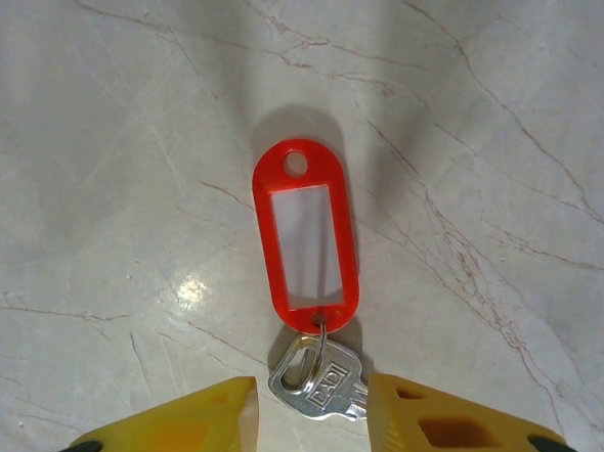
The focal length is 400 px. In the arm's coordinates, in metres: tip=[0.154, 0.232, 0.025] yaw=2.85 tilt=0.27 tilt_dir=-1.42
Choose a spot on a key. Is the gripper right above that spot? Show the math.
Key: at (320, 381)
Spot straight below the gripper: (318, 364)
Offset right in the image ~ 0.001 m
Offset up in the image ~ -0.006 m
Image right, in the arm's axes = (cos(yaw), sin(yaw)) = (cos(2.85), sin(2.85)) = (-0.958, 0.287)
Image up, in the arm's axes = (-sin(yaw), cos(yaw)) = (-0.287, -0.958)
Move = offset right * image right + offset up * image up = 0.001 * (-0.958, 0.287) + (-0.006) * (-0.287, -0.958) = (0.001, 0.006) m
Goal = tip + move = (0.154, 0.232) + (0.001, 0.006) = (0.155, 0.238) m
Distance to move = sqrt(0.001**2 + 0.006**2) = 0.006 m
Lined up (within 0.02 m)? 0.006 < 0.02, so yes
